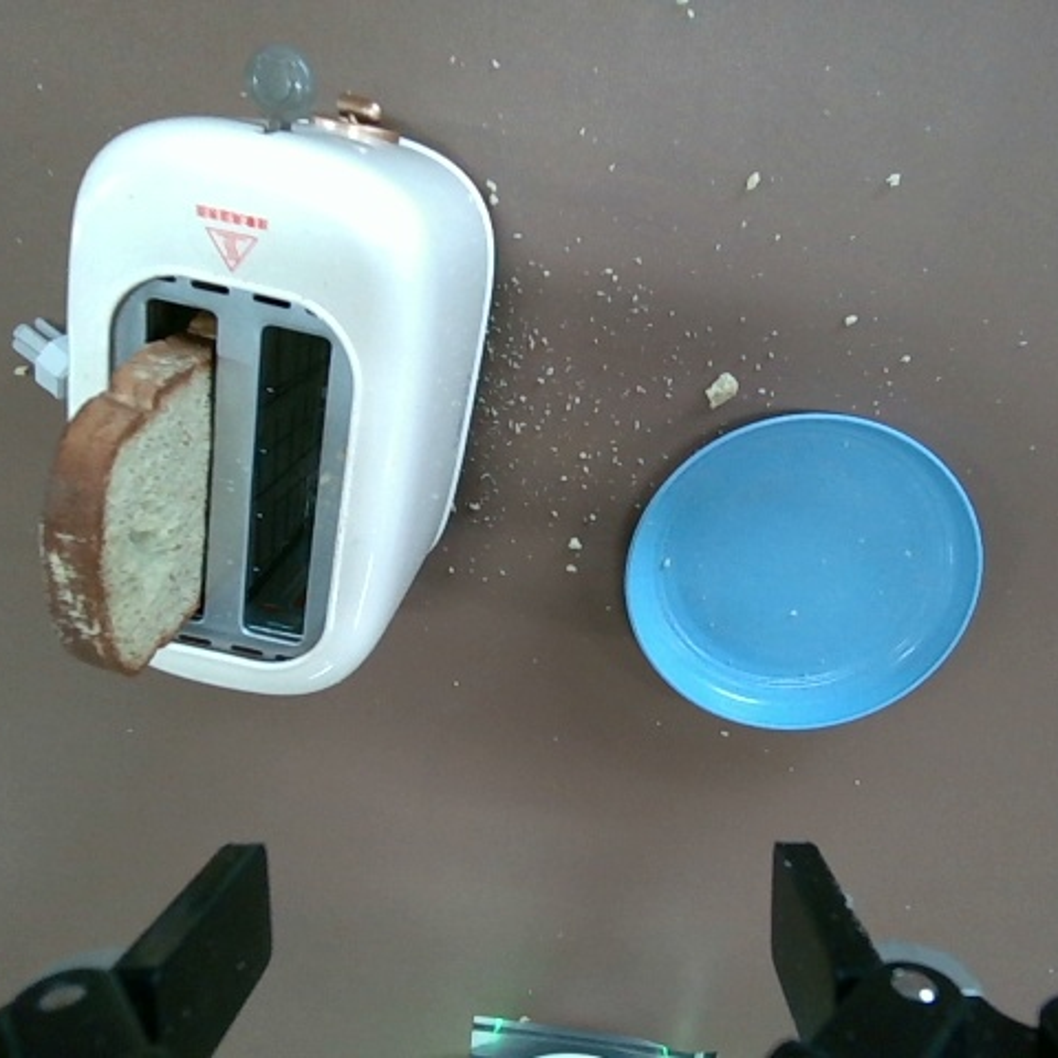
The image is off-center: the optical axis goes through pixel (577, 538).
**In millimetres, what is the displacement from the camera's optical center to the toaster? Use the axes x right, y down, z forward.**
[-82, -99, 285]

**Roughly where is the slice relative to the camera, in millimetres? Use x right, y down, z forward for the axes and give x, y, z.**
[-143, -15, 269]

